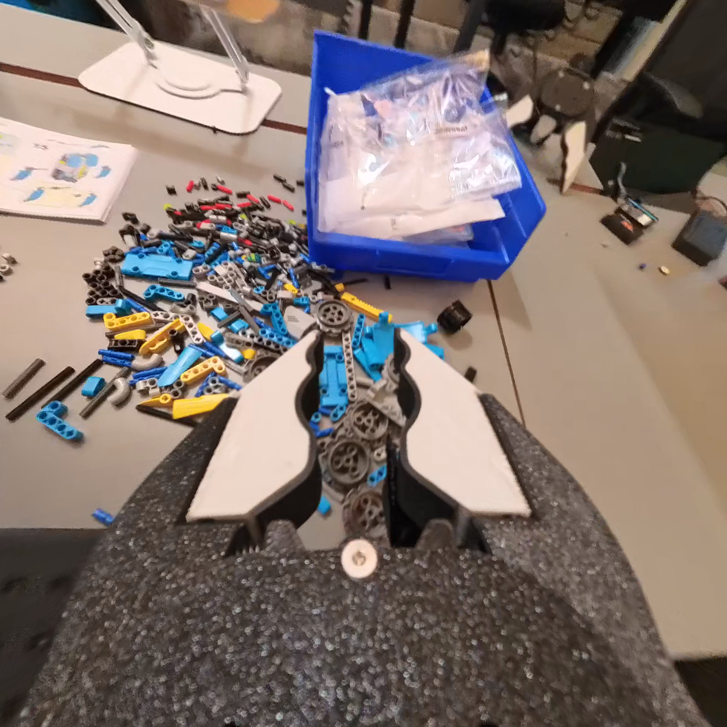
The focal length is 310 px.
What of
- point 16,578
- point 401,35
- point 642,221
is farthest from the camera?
point 401,35

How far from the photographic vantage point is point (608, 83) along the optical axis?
9.323 feet

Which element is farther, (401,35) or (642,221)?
(401,35)

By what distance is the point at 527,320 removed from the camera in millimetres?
351

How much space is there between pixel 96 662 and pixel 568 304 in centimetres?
45.7

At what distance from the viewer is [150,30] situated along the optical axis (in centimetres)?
169.4

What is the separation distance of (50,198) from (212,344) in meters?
0.235

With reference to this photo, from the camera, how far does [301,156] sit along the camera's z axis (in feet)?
1.355

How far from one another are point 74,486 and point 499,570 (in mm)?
265

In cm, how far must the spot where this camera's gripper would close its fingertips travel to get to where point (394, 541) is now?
15.5

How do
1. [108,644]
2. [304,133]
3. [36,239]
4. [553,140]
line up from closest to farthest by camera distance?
[108,644] → [36,239] → [304,133] → [553,140]

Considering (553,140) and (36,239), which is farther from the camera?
(553,140)

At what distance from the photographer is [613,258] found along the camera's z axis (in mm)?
440

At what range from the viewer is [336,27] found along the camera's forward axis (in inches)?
90.54

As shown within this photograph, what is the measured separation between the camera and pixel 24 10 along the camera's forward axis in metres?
0.444

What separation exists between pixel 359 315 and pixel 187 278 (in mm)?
165

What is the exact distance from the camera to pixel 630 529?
257mm

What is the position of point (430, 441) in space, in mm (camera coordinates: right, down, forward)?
(17, 20, 78)

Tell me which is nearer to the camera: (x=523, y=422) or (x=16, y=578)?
(x=16, y=578)

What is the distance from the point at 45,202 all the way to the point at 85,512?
0.302 m

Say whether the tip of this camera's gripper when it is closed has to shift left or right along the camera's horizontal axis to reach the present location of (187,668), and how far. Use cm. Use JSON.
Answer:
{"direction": "left", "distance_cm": 2.3}

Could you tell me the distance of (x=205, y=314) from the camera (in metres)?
0.277

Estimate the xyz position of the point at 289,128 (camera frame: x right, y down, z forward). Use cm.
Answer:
(-10.6, -33.7, 43.8)

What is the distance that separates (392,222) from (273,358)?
0.595ft

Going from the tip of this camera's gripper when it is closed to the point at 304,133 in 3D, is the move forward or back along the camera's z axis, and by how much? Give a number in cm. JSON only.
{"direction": "forward", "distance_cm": 28.6}

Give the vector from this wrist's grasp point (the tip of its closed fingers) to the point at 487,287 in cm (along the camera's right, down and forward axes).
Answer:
(14.9, -7.5, 21.1)

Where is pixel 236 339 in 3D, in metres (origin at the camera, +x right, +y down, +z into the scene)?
(-0.106, -0.020, 0.255)
